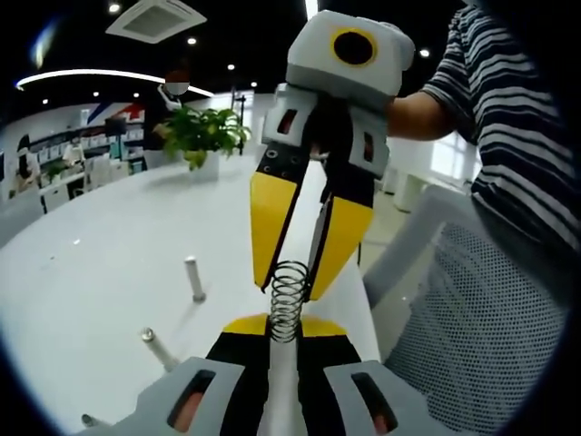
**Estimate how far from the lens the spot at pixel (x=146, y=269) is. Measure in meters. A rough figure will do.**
about 0.22 m

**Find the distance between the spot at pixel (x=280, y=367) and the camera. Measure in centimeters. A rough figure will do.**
about 13 cm

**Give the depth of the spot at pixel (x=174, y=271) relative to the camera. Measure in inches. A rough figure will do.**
about 9 in

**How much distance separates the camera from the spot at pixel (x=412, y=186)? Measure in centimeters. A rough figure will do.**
about 271 cm

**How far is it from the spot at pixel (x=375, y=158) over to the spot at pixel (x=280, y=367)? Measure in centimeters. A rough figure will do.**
about 17 cm

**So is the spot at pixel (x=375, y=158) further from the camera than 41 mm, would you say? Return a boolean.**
true

